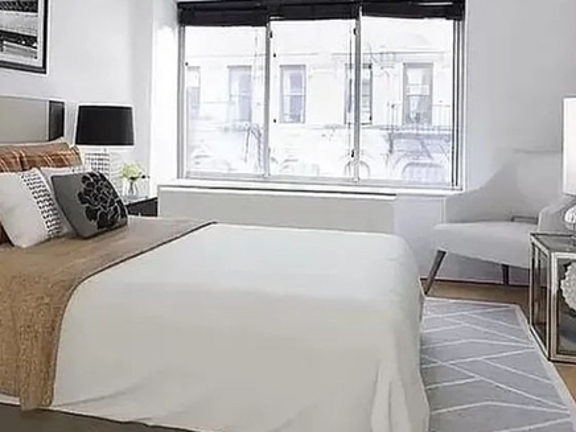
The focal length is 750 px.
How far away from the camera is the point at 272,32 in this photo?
20.4 ft

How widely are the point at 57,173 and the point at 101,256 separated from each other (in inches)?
34.5

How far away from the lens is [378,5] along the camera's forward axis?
597cm

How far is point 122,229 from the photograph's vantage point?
3.58 m

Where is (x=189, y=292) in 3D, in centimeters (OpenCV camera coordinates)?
(-32, 24, 243)

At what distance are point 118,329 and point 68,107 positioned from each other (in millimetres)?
2766

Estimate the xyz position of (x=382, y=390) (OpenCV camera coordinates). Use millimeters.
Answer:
(259, 483, 2174)

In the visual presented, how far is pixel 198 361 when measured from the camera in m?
2.32

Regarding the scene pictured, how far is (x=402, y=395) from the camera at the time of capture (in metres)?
2.17

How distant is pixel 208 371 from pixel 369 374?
49cm

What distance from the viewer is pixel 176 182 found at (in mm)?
6331

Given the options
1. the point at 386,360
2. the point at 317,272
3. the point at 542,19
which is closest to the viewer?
the point at 386,360

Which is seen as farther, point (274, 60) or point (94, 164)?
point (274, 60)

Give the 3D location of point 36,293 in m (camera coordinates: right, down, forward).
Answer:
(-0.84, 0.26, 2.46)

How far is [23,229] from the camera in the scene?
10.3 ft

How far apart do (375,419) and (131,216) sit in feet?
8.39

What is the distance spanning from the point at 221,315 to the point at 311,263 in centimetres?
66

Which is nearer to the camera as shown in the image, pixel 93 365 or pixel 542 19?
pixel 93 365

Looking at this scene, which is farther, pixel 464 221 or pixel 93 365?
pixel 464 221

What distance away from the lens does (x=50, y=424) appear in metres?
2.50

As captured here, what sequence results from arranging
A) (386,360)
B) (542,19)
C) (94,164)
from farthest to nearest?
(542,19), (94,164), (386,360)

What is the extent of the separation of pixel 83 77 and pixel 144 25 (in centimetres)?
102

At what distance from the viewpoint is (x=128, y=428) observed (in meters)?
2.44
